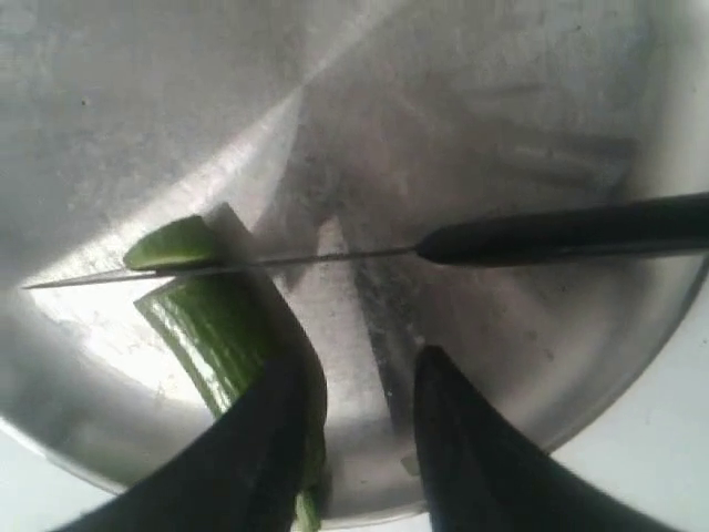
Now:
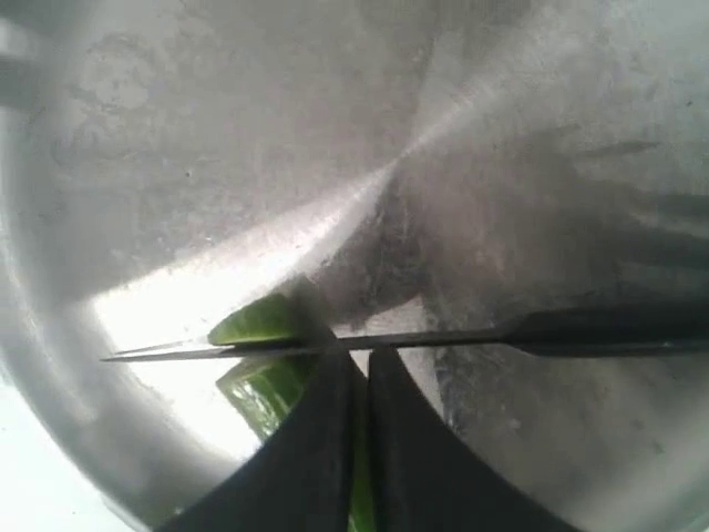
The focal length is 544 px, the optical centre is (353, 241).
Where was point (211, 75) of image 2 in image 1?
out of view
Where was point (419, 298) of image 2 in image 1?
[330, 225]
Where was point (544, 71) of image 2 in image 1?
out of view
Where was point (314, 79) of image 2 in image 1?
[212, 2]
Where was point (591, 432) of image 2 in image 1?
[489, 344]
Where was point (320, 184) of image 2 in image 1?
[224, 112]
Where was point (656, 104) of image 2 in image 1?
[548, 29]
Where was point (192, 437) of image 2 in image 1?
[104, 370]
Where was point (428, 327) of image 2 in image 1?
[338, 251]
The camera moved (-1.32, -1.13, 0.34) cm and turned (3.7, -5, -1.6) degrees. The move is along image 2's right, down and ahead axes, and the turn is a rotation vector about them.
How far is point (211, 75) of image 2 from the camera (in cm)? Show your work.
Match in image 1: out of view, so can't triangulate
Depth ≈ 16.8 cm
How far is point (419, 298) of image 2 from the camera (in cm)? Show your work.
Match in image 1: (330, 225)
Lens distortion: small
With the camera's turn undone = (330, 225) rotated by (-3.7, 5, 1.6) degrees = (377, 260)
Disparity in x = 377 - 419 = -42 px
Pixels from centre = 377 - 353 = 24 px
Depth = (focal length · move right - pixels from centre · move ahead) / disparity = (544 · (-1.32) - 24 · 0.34) / (-42) = (-718.08 - 8.16) / (-42) = -726.24 / (-42) = 17.3 cm
